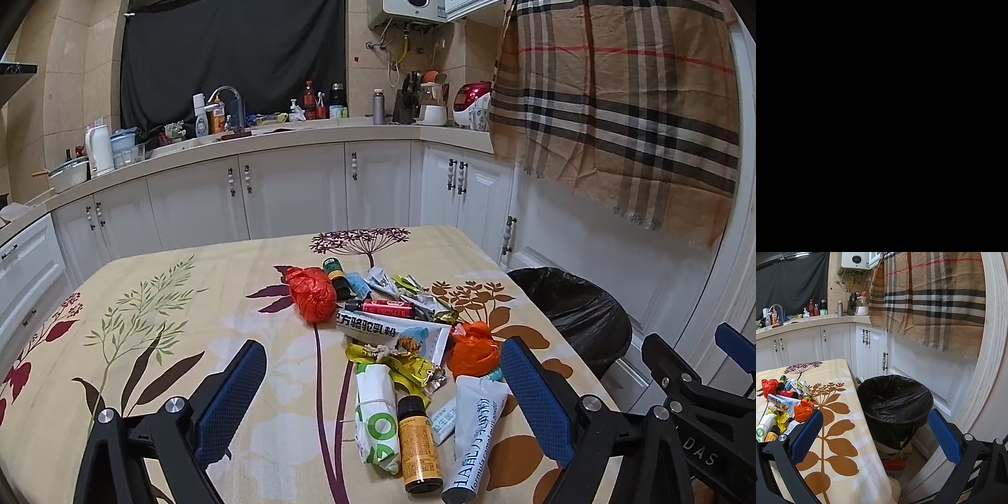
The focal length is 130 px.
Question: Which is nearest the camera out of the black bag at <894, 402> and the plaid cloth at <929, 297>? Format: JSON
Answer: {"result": "plaid cloth"}

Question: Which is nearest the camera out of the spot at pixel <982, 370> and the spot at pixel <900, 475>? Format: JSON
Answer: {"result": "spot at pixel <982, 370>"}

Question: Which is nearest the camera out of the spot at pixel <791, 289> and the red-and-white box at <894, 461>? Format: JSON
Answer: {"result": "red-and-white box at <894, 461>"}

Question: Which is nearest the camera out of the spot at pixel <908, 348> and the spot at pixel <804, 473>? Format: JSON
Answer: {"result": "spot at pixel <804, 473>"}

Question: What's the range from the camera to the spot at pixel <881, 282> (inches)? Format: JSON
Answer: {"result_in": 22.1}

